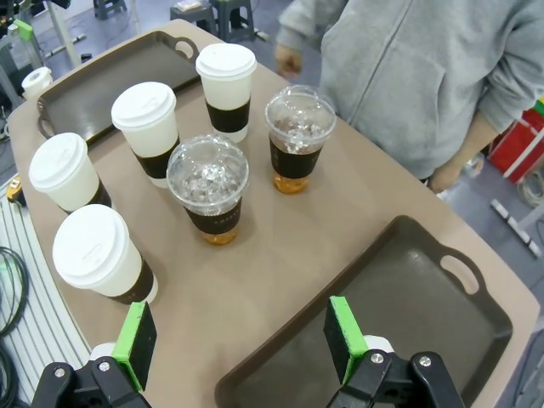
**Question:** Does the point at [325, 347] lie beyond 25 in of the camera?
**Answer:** No.

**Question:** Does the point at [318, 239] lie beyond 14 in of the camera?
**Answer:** Yes.

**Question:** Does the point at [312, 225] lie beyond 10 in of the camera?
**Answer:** Yes.

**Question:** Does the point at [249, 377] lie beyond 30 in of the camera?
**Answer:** No.

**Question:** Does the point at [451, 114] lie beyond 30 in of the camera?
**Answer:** No.

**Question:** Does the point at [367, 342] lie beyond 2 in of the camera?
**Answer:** Yes.

